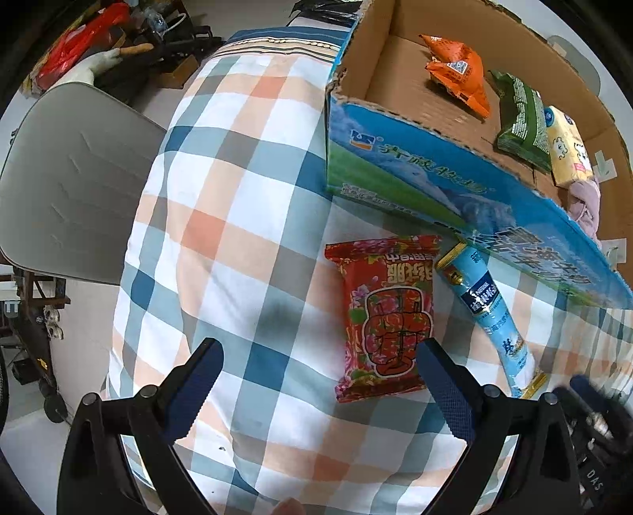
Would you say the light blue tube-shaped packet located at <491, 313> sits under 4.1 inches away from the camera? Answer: Nope.
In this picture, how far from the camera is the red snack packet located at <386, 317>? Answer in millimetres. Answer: 142 millimetres.
